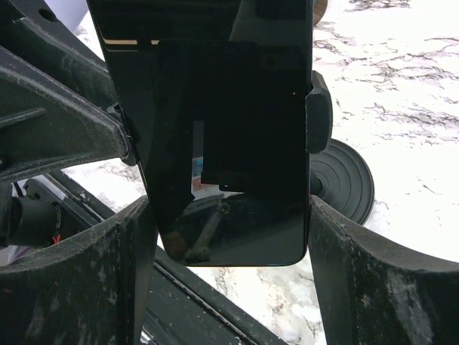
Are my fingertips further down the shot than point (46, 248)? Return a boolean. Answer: False
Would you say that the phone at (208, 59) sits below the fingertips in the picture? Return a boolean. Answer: False
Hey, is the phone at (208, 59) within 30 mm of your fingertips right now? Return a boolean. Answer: False
